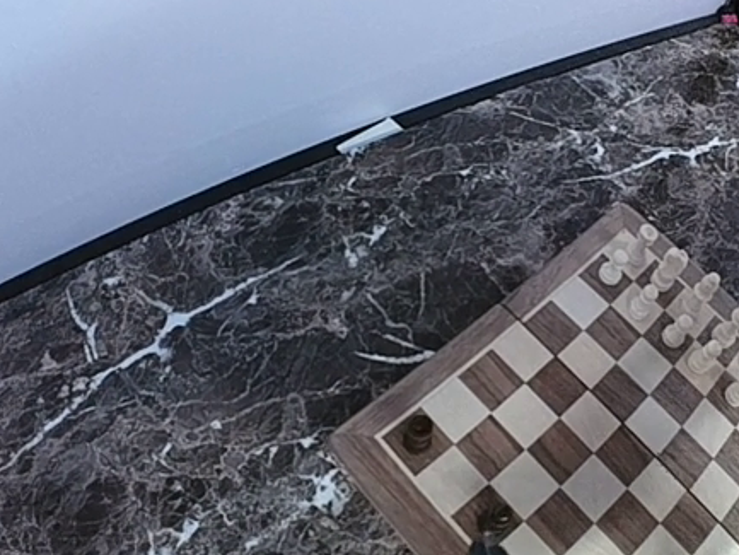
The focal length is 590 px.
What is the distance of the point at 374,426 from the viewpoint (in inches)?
13.33

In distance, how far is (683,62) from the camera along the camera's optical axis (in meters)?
0.566

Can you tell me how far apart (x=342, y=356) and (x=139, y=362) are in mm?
143

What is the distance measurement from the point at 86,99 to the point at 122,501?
0.884ft

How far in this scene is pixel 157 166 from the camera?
0.439 m

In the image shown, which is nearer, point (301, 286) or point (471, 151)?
point (301, 286)

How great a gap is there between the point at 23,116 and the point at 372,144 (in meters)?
0.282

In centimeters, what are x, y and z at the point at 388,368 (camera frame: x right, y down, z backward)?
(1.2, 6.0, -38.5)

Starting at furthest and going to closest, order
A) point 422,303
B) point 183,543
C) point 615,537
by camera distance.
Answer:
point 422,303, point 183,543, point 615,537

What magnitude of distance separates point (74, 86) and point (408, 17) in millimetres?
267

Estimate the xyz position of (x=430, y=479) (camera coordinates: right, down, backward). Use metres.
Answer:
(0.035, 0.115, -0.321)

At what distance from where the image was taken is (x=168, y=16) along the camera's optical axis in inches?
13.65

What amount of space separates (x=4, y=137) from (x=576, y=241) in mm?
414

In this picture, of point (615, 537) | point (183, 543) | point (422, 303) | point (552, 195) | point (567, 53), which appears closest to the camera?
point (615, 537)

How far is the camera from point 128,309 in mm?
409

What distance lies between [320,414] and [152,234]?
7.89 inches

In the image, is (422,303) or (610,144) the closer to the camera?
(422,303)

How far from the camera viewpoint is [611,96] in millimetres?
528

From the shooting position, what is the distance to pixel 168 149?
0.433 metres

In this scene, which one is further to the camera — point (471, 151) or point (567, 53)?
point (567, 53)

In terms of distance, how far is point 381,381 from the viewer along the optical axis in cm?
38.0

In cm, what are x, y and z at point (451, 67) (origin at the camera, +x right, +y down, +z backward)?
(7.6, -19.5, -52.0)

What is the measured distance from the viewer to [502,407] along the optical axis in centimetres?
34.3
